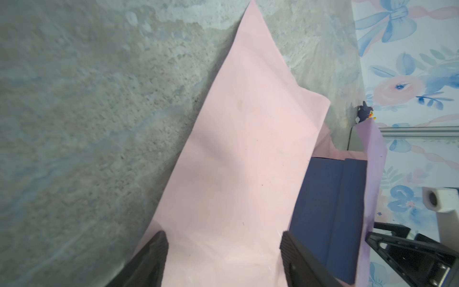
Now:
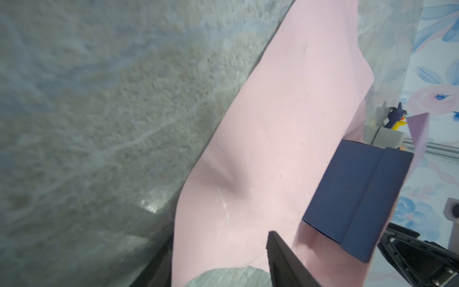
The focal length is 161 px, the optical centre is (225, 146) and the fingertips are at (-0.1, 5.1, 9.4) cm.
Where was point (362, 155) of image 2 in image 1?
[327, 171]
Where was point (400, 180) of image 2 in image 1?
[362, 189]
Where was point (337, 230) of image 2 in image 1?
[320, 252]
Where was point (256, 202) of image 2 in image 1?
[220, 258]
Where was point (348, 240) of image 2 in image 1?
[331, 263]
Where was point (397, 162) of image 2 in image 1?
[356, 171]
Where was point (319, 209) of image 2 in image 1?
[299, 233]
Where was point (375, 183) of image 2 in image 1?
[342, 197]
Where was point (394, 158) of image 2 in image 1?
[353, 168]
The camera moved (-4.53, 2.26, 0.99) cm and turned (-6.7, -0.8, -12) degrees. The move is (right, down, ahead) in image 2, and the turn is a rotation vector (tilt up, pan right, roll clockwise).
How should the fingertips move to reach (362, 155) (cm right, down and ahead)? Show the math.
In image 1: (327, 171)
Lens distortion: small
With the camera's turn undone = (327, 171) rotated by (6.7, 0.8, 12) degrees = (323, 173)
Parallax in x = 323 - 362 = -39 px
Pixels from centre = 323 - 225 = 98 px
Depth = (focal length * move right - pixels from centre * move ahead) / parallax = (161 * (-4.53) - 98 * 0.99) / (-39) = (-729.33 - 97.02) / (-39) = -826.35 / (-39) = 21.2 cm
Right of the camera ≈ 18.1 cm
Down from the camera ≈ 1.0 cm
From the fingertips = (right, down, depth) - fingertips = (18.1, 1.0, 21.2) - (-0.1, 5.1, 9.4) = (18.2, -4.1, 11.8) cm
Would the fingertips close on that exact spot? no
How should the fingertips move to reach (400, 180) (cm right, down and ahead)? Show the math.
In image 1: (362, 189)
Lens distortion: small
With the camera's turn undone = (362, 189) rotated by (6.7, 0.8, 12) degrees = (351, 197)
Parallax in x = 351 - 400 = -49 px
Pixels from centre = 351 - 225 = 126 px
Depth = (focal length * move right - pixels from centre * move ahead) / parallax = (161 * (-4.53) - 126 * 0.99) / (-49) = (-729.33 - 124.74) / (-49) = -854.07 / (-49) = 17.4 cm
Right of the camera ≈ 19.0 cm
Down from the camera ≈ 3.4 cm
From the fingertips = (right, down, depth) - fingertips = (19.0, 3.4, 17.4) - (-0.1, 5.1, 9.4) = (19.1, -1.7, 8.0) cm
Would the fingertips close on that exact spot? no
